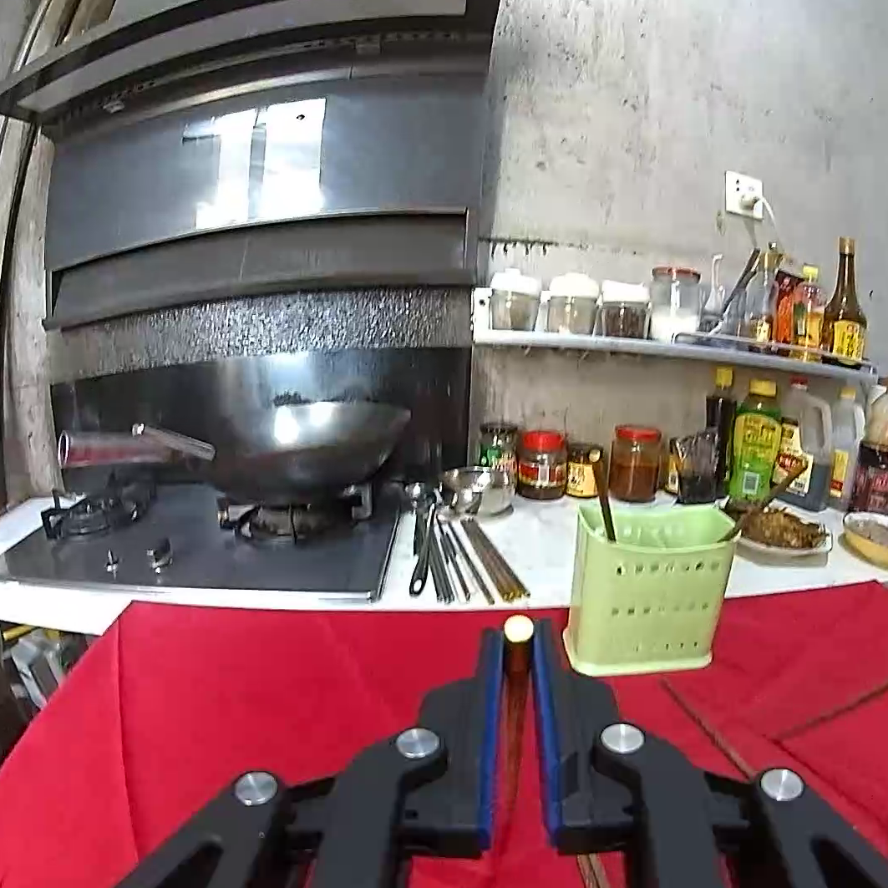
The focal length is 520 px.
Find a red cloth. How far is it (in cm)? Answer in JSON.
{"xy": [180, 700], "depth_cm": 36.1}
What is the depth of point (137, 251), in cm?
67.8
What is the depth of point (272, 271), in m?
0.743
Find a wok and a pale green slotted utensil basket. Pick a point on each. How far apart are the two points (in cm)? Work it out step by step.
Wok: pixel (310, 451), depth ≈ 56.2 cm
Pale green slotted utensil basket: pixel (648, 595), depth ≈ 42.3 cm
Difference across the image ≈ 37.7 cm
Depth difference = 56.2 - 42.3 = 13.9 cm
Distance = √(difference across the image² + depth difference²) = √(37.7² + 13.9²) = 40.2 cm
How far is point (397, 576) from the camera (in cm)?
61.7
